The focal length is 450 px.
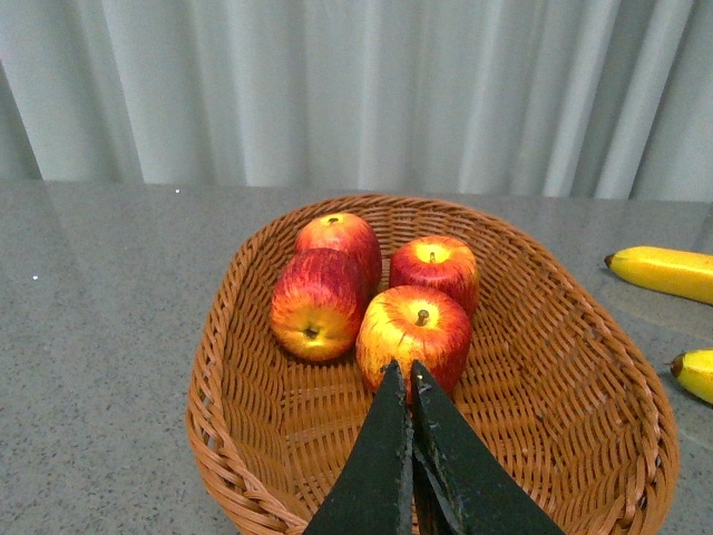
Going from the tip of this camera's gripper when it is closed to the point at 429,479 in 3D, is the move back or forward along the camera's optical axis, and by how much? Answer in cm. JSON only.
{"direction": "back", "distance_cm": 2.9}

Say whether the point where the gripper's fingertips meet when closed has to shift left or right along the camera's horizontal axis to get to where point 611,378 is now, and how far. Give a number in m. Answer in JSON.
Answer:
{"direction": "right", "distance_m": 0.128}

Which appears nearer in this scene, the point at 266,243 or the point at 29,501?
the point at 29,501

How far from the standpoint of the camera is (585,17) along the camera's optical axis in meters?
0.52

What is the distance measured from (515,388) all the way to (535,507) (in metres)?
0.25

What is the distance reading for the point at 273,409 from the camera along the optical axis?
0.26 meters

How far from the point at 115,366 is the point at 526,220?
0.48 meters

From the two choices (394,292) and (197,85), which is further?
(197,85)

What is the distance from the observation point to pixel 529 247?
0.35m

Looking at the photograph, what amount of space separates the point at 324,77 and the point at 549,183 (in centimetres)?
34.5

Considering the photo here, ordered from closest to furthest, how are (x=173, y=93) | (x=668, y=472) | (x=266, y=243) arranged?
(x=668, y=472), (x=266, y=243), (x=173, y=93)

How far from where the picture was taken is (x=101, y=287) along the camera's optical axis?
408mm

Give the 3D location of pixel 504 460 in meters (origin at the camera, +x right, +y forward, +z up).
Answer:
(0.081, 0.243, -0.103)

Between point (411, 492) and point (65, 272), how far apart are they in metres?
0.46

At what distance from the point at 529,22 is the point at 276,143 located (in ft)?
1.16

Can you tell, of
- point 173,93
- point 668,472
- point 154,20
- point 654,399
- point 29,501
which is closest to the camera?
point 668,472

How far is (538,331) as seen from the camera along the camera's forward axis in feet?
1.00

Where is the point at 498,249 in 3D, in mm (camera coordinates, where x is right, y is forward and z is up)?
(120, 374, 21)

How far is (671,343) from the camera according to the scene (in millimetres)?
353

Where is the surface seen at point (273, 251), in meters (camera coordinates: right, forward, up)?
(-0.067, 0.359, 0.018)

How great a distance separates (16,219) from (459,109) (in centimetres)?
57.7

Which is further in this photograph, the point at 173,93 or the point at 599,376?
the point at 173,93

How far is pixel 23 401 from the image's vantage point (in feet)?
0.95

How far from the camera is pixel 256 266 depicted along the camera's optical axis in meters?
0.33

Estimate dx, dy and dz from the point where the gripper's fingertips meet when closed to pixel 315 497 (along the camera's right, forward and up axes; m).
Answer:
(-0.029, 0.120, -0.091)

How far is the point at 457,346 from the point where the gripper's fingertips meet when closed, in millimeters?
154

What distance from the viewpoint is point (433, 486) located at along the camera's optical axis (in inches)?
2.80
